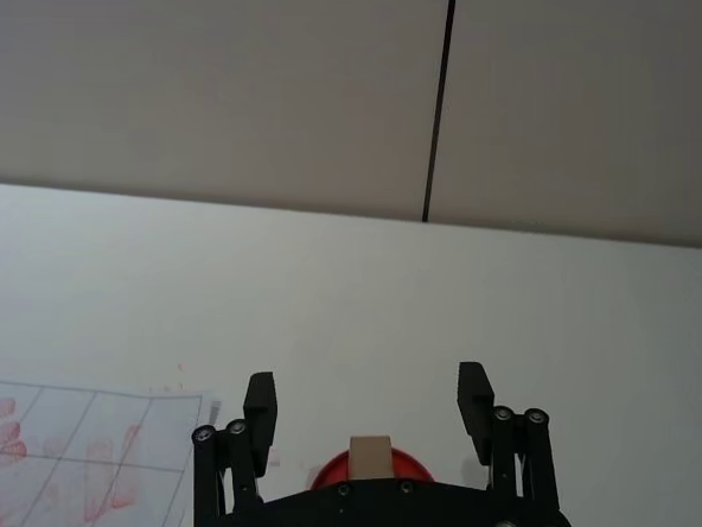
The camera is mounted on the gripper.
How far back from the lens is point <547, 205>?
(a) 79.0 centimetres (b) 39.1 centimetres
b
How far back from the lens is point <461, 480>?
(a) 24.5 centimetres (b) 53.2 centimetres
a
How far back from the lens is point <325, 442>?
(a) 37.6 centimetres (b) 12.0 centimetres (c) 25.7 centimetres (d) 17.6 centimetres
c
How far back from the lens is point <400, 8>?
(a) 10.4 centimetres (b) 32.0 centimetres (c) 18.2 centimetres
b
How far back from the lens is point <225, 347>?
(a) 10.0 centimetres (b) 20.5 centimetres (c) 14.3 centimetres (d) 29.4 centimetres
d
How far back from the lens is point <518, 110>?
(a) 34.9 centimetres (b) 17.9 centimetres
a
